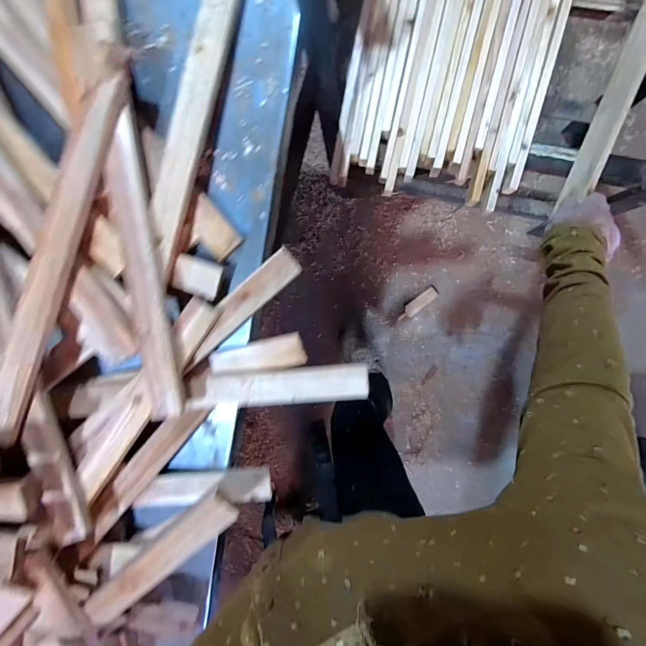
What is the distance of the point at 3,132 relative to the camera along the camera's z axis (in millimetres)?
427

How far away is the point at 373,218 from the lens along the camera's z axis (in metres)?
1.136

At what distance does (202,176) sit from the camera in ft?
1.538

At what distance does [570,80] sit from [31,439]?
1.549 meters

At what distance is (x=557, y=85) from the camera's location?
1068 millimetres

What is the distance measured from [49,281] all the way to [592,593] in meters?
0.563

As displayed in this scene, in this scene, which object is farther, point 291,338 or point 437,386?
point 437,386

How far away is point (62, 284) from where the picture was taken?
1.456 feet

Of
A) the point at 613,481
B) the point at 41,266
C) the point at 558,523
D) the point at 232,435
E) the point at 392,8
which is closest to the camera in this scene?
the point at 558,523

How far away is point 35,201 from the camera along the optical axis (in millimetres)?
441

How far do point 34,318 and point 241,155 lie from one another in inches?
12.90

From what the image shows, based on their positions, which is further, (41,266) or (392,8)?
(392,8)

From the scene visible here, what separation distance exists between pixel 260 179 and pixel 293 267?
12.8cm

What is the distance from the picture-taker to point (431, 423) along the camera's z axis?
47.89 inches

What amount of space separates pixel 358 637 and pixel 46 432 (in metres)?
0.472

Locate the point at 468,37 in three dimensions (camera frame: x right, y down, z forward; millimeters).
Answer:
(249, -487, 604)

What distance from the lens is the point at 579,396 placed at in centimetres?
30.7

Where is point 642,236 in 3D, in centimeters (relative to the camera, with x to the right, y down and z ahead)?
(95.9, -26.0, 106.4)

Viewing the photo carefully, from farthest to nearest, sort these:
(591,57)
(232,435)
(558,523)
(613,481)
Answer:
(591,57)
(232,435)
(613,481)
(558,523)

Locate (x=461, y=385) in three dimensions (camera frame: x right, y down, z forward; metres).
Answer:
(0.463, 0.208, 1.183)

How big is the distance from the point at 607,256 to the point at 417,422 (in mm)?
866

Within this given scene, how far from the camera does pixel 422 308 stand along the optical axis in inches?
45.73

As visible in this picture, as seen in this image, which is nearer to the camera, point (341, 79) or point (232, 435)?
point (232, 435)
